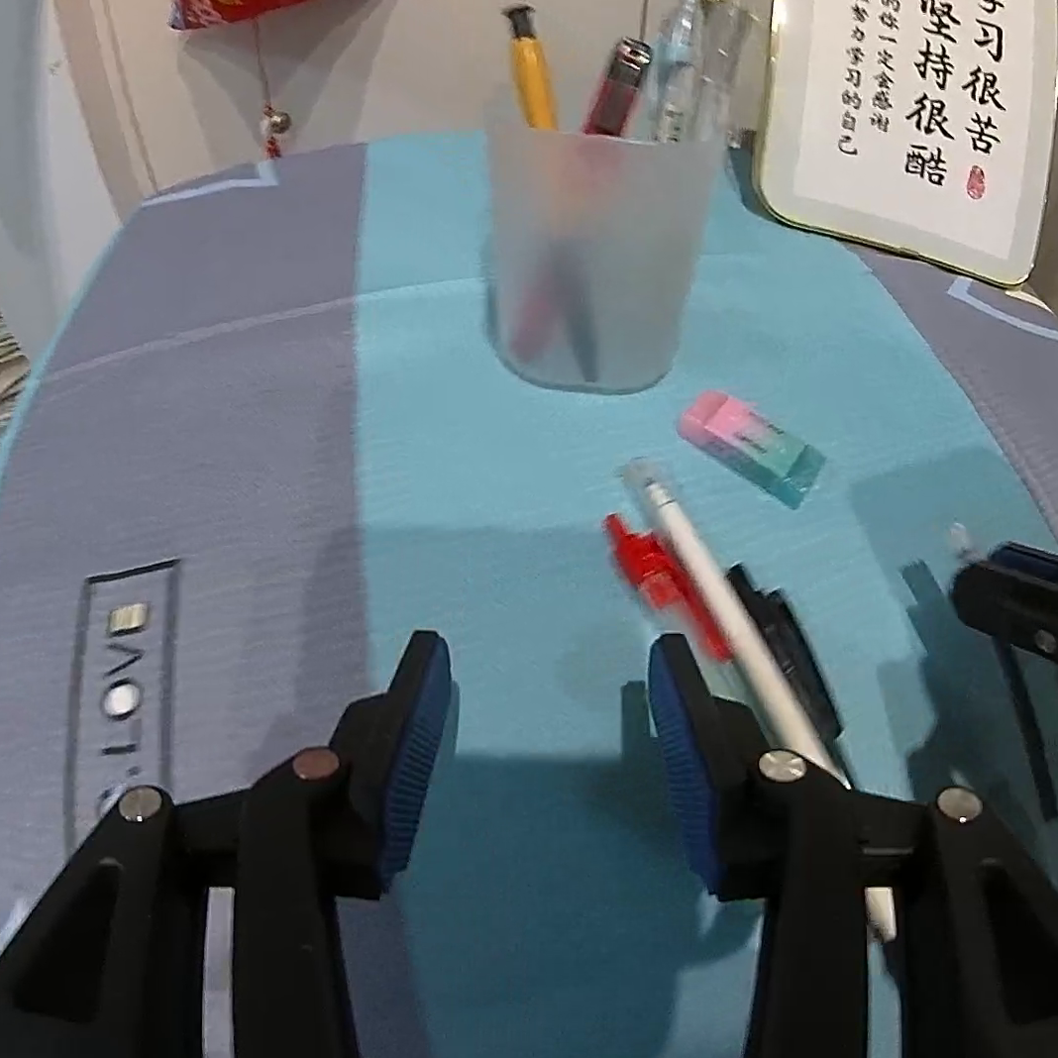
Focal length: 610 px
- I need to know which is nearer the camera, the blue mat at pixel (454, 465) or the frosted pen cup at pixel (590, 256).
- The frosted pen cup
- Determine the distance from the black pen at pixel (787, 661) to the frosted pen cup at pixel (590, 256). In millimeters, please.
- Approximately 125 mm
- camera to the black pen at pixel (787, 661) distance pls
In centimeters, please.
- Approximately 15.0 cm
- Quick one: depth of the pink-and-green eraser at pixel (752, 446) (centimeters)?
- Approximately 18.7 cm
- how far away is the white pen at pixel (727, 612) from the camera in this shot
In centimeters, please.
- Approximately 15.4 cm
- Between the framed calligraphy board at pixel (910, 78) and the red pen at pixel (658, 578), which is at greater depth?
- The framed calligraphy board
